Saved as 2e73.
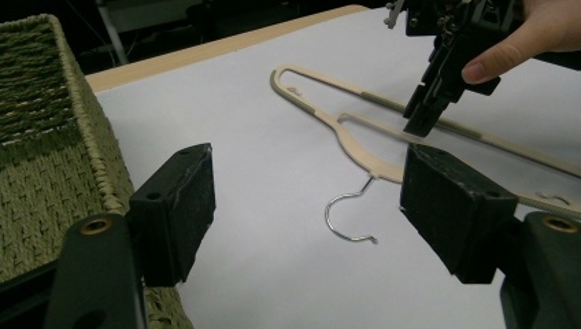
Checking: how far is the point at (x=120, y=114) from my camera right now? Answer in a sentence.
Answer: It's 36.8 cm away.
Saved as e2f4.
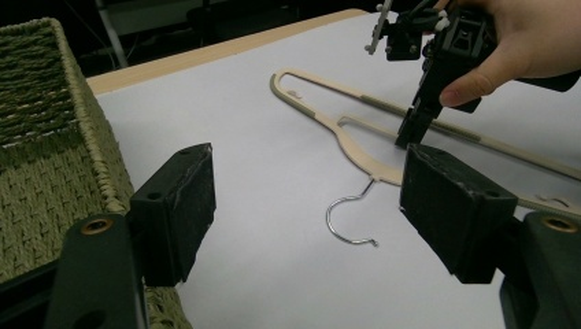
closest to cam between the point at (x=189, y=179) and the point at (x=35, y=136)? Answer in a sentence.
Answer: The point at (x=189, y=179) sits closer.
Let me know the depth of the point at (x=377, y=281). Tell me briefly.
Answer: About 23.0 cm from the camera.
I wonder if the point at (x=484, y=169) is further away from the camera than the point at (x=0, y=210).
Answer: Yes
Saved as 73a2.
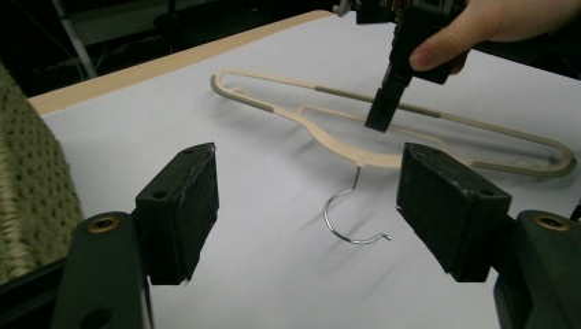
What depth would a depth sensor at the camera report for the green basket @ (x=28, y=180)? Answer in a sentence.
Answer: The depth is 16.8 cm.
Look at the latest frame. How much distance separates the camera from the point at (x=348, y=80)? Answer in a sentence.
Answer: The camera is 45.1 cm from the point at (x=348, y=80).
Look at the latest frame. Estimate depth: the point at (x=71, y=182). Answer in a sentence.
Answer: I'd say 29.0 cm.
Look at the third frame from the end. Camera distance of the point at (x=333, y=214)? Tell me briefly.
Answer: Close to 27.1 cm.
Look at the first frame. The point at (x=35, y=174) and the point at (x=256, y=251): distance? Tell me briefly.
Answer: Close to 24.0 cm.
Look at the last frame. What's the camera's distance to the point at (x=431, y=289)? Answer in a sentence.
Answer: I'd estimate 22.9 cm.
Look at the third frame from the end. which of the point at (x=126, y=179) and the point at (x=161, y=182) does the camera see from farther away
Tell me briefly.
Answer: Probably the point at (x=126, y=179).
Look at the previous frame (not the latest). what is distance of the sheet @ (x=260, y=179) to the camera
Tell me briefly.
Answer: Somewhere near 30.1 cm.
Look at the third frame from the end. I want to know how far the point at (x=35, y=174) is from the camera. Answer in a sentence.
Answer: It's 29.3 cm away.
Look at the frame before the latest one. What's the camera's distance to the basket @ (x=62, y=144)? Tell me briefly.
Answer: 32.6 cm or so.
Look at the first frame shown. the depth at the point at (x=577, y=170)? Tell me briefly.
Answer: About 31.3 cm from the camera.
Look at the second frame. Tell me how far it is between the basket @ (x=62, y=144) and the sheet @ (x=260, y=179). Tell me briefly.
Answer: Close to 22.7 cm.
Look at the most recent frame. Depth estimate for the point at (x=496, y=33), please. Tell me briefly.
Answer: Roughly 20.8 cm.
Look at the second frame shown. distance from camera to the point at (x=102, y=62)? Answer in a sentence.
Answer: I'd estimate 169.6 cm.
